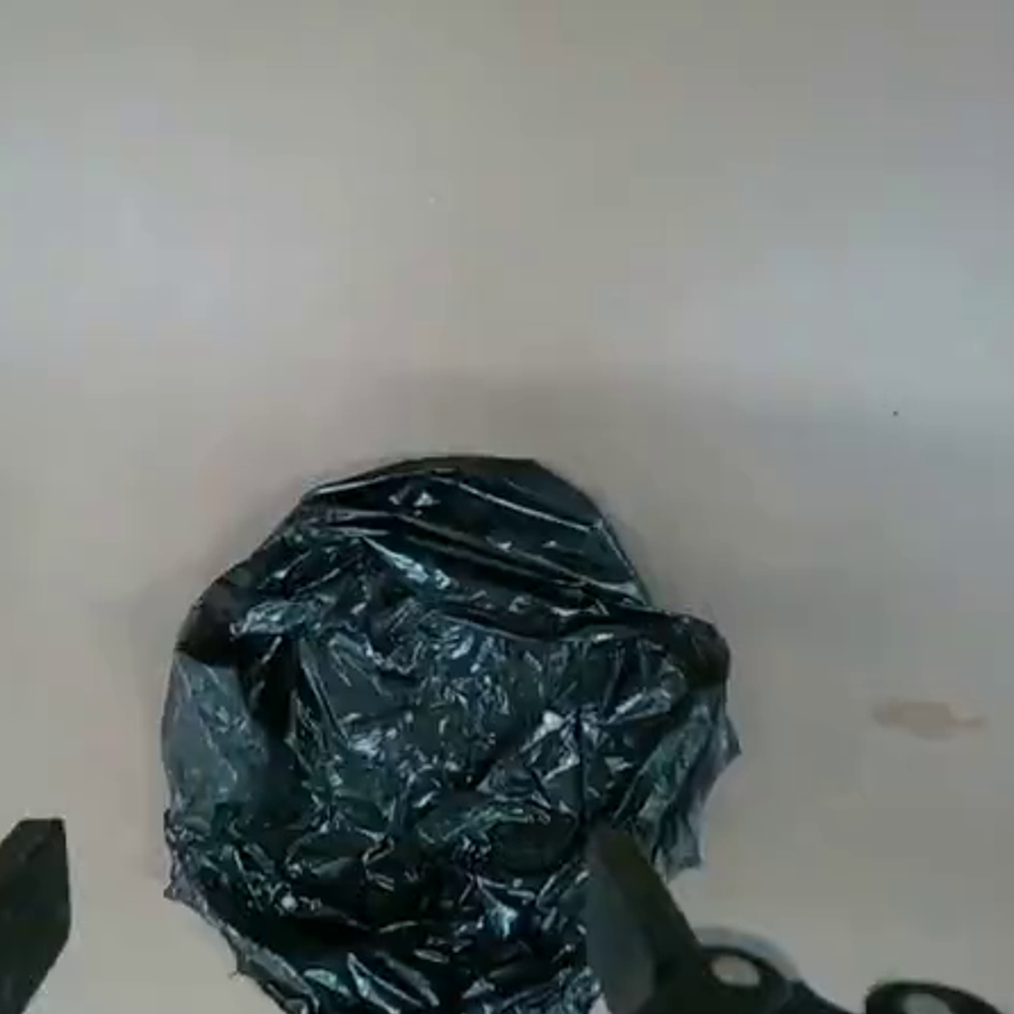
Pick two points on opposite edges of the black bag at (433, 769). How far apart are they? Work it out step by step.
Real span ~ 33.3 cm
Edges: (237, 960), (636, 575)
Span in pixels = sqrt((636 - 237)**2 + (960 - 575)**2) = 554 px
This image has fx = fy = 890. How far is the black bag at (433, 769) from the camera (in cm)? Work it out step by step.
Distance from the camera = focal length * real span / span in pixels = 890 * 33.3 / 554 = 53.5 cm
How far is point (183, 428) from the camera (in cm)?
51.0
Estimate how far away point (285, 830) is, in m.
0.567
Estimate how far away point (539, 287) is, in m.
0.489
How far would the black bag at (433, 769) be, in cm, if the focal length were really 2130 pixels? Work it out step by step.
Distance from the camera = focal length * real span / span in pixels = 2130 * 33.3 / 554 = 128.0 cm
